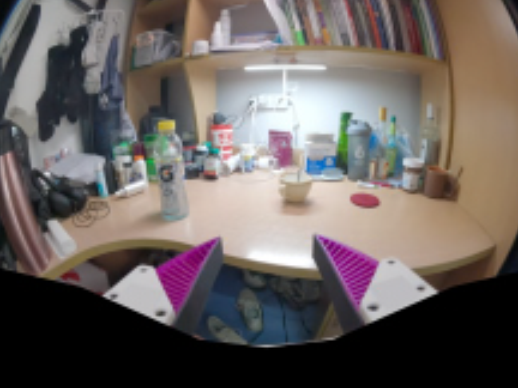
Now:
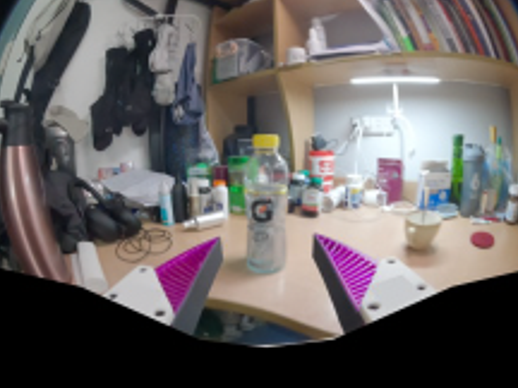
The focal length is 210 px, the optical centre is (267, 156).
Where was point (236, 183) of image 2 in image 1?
[150, 156]
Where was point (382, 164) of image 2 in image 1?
[272, 135]
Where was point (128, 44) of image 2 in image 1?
[65, 41]
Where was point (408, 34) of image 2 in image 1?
[302, 29]
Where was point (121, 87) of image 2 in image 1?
[60, 82]
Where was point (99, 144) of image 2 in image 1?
[43, 136]
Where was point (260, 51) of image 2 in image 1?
[172, 41]
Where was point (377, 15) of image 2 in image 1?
[278, 12]
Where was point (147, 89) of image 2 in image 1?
[79, 82]
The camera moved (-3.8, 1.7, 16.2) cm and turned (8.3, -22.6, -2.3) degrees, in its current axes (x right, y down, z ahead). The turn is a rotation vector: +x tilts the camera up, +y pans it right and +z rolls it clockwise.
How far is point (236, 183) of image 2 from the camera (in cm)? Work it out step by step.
In image 1: (150, 156)
Lens distortion: too large to triangulate
Depth by eye ≈ 62.9 cm
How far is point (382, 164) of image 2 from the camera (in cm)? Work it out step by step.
In image 1: (272, 135)
Lens distortion: too large to triangulate
Depth by eye ≈ 66.2 cm
